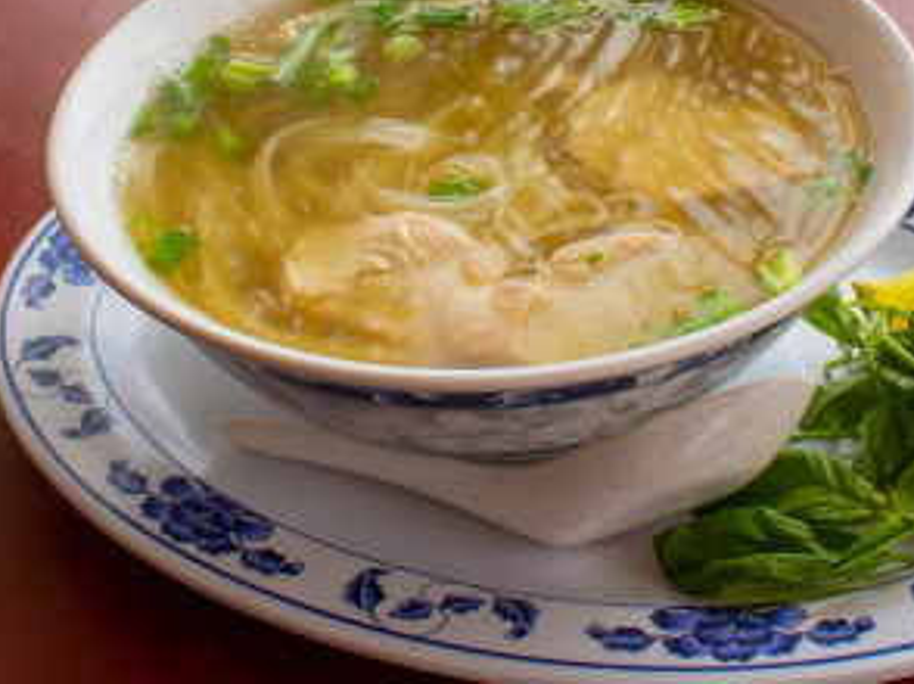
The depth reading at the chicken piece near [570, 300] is 43.7 cm.
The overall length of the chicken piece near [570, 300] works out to 5.7 cm.
